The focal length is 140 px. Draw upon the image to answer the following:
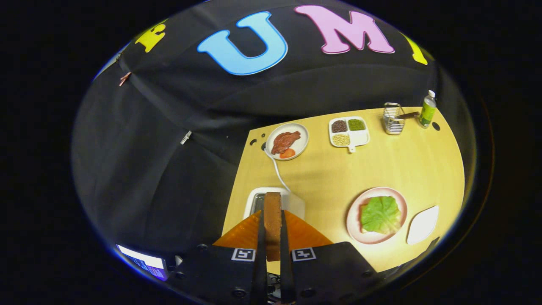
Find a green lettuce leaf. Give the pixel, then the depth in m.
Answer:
[380,214], 0.276 m

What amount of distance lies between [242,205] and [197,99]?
66.4 cm

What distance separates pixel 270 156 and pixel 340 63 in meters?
0.539

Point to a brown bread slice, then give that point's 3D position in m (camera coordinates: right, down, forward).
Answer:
(272, 220), at (-0.001, 0.061, 0.108)

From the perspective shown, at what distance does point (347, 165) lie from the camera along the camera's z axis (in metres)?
0.440

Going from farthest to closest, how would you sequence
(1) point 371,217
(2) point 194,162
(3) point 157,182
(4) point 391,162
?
(2) point 194,162
(3) point 157,182
(4) point 391,162
(1) point 371,217

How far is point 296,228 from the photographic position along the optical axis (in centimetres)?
10.4

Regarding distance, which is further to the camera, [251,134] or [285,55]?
[251,134]

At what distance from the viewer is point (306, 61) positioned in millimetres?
392

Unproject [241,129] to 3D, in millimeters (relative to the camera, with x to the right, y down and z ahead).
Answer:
(-210, -208, 861)

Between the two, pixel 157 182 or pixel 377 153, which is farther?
pixel 157 182

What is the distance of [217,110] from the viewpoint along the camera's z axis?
69.5cm

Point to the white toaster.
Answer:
(296, 202)

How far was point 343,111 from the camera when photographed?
1.963 feet

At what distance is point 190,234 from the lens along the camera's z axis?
58.7 centimetres

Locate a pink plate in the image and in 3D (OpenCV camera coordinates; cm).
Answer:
(352, 218), at (23.0, 20.4, 32.7)

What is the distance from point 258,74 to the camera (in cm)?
47.8

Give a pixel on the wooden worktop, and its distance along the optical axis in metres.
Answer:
(381,165), 0.372 metres

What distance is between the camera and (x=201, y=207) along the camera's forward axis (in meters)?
0.717

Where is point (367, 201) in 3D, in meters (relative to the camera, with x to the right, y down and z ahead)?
(0.277, 0.149, 0.329)

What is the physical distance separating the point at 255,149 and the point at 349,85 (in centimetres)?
57.1

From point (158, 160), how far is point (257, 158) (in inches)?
21.99
